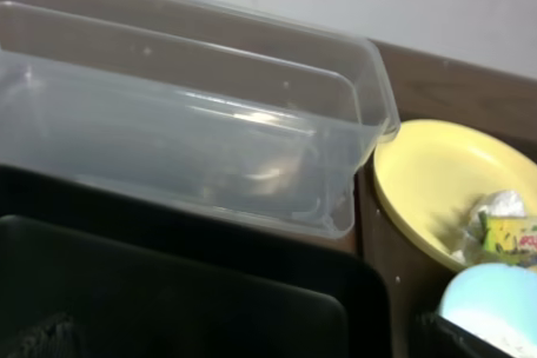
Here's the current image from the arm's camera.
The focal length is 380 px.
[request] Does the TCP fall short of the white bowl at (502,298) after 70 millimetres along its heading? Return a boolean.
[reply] True
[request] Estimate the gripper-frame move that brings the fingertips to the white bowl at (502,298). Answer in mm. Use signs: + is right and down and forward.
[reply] 169, 95, 123
